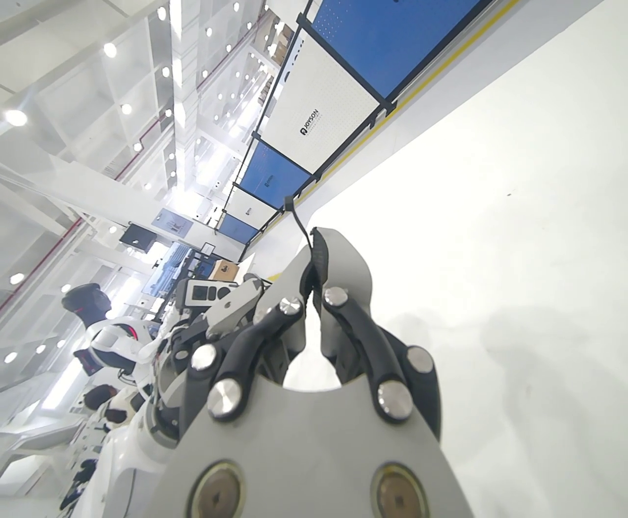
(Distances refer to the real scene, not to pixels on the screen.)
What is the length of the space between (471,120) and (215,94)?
6248 millimetres

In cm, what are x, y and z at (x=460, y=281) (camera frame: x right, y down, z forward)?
(13.9, 4.1, 23.2)

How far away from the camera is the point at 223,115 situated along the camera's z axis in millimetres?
5135

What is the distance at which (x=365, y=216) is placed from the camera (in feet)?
1.50

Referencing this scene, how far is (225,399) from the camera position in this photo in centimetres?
5.5

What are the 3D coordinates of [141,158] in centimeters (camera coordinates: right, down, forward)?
(-369.5, -165.1, 426.2)

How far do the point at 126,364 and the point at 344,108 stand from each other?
2398mm

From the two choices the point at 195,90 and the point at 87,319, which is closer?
the point at 87,319

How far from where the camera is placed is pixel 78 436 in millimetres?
2864

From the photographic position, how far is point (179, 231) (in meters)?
4.11

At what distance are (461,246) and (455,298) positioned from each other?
6.2 centimetres

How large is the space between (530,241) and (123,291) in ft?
19.14

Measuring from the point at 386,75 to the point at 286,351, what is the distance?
2.25m

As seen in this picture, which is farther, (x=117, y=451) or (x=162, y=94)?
(x=162, y=94)

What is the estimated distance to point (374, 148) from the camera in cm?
197.6

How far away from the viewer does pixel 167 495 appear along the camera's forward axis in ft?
0.14

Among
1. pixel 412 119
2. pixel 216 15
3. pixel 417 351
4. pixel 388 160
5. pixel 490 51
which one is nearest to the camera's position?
pixel 417 351

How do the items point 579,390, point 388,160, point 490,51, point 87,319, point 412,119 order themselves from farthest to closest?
point 412,119
point 490,51
point 87,319
point 388,160
point 579,390

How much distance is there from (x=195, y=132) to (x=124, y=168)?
1609 millimetres

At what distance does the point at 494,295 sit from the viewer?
0.654ft

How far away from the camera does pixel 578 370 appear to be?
0.14 meters

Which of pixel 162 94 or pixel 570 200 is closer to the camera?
pixel 570 200

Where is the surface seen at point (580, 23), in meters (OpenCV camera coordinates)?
(0.291, -0.255, 0.249)
